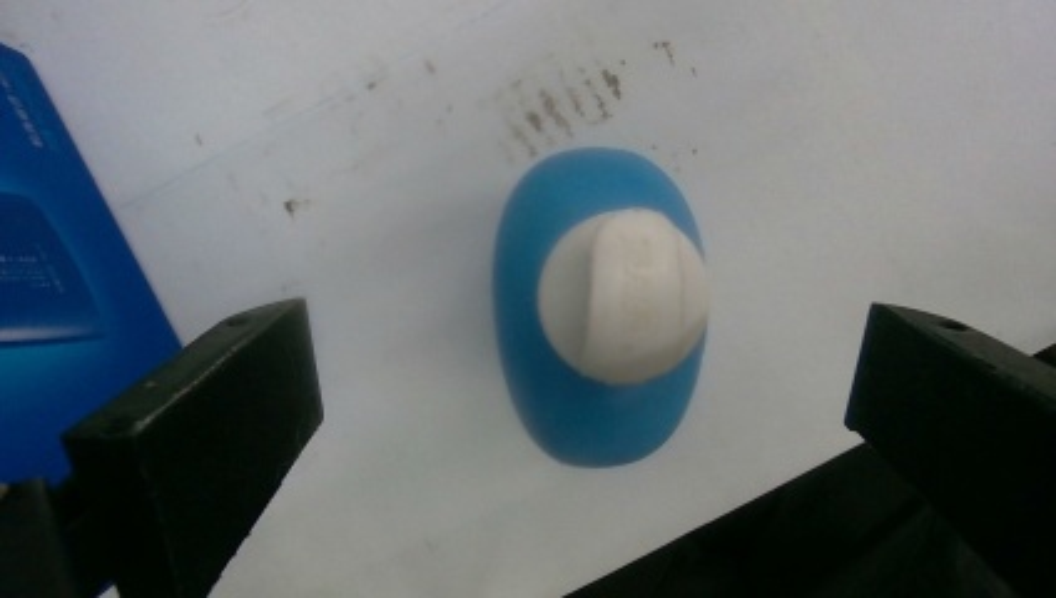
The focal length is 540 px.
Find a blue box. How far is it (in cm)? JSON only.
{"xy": [85, 330], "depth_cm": 22.8}
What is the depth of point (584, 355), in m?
0.10
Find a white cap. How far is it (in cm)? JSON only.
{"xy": [626, 280], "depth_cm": 9.2}
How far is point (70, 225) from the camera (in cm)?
24.6
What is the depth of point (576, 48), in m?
0.28
